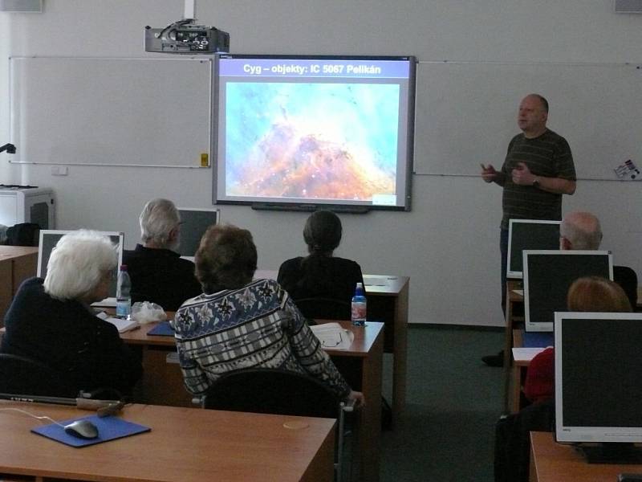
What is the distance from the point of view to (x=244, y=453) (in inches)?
92.1

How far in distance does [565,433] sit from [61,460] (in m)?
1.34

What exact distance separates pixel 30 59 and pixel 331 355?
543 centimetres

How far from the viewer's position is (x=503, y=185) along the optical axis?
6238mm

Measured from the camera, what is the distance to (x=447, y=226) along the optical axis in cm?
743

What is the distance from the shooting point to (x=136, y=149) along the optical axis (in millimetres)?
7863

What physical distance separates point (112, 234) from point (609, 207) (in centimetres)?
428

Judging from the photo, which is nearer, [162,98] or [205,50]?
[205,50]

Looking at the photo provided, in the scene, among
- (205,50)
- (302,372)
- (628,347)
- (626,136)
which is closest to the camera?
(628,347)

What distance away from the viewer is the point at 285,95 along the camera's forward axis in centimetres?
752

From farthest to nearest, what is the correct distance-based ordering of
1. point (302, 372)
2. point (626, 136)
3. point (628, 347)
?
point (626, 136) → point (302, 372) → point (628, 347)

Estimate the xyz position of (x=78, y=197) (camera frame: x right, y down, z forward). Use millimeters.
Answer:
(-2196, -396, 8070)

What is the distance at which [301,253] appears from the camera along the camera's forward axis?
7723mm

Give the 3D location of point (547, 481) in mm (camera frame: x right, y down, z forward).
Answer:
(575, 609, 2262)

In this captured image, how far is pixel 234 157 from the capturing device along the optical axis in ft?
25.2

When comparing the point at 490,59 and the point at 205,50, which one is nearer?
the point at 205,50

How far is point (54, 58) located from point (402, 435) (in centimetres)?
496

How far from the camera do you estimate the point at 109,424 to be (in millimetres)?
2551

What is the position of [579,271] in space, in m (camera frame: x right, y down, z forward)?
(1.19, 0.14, 4.11)

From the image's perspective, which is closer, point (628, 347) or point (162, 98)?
point (628, 347)

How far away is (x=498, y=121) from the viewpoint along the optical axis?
7.18 meters

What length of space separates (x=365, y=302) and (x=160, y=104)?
4.19 metres

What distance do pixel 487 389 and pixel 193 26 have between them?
2.97 m
